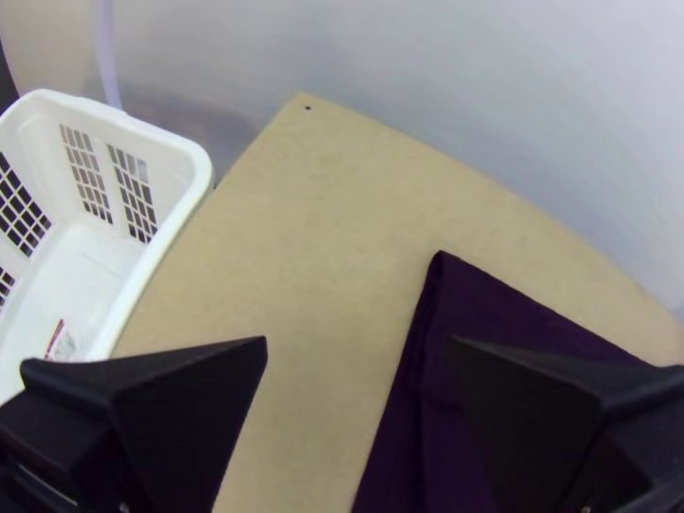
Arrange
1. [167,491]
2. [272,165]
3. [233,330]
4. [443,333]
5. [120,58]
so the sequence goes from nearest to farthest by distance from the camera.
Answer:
[167,491] < [233,330] < [443,333] < [272,165] < [120,58]

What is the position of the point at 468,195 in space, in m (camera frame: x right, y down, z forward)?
(0.141, -0.069, 0.344)

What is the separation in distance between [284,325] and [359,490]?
0.13 meters

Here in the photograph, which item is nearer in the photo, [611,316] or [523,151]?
[611,316]

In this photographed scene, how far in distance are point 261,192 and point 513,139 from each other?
13.30 inches

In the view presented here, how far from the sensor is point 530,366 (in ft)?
0.20

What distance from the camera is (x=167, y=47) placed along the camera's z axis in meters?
0.40

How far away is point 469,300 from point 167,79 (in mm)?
576

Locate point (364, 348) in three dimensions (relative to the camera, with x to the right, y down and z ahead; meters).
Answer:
(0.016, 0.069, 0.238)

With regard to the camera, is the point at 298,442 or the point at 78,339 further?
the point at 78,339

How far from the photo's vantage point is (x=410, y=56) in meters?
0.34

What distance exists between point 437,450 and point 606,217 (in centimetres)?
46.1

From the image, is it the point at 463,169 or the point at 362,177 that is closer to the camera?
the point at 362,177

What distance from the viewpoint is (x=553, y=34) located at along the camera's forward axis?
0.25 meters

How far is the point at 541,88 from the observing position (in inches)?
12.19

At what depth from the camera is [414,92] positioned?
385mm

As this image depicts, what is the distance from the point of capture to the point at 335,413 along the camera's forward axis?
0.693ft

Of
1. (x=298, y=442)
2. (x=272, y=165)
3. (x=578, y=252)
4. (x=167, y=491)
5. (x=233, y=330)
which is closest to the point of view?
(x=167, y=491)

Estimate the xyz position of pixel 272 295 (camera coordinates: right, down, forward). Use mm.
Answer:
(-52, 29, 241)

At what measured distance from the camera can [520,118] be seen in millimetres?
356

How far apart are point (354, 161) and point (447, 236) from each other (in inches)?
4.69

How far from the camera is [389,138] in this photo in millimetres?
355

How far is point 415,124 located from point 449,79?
89 mm
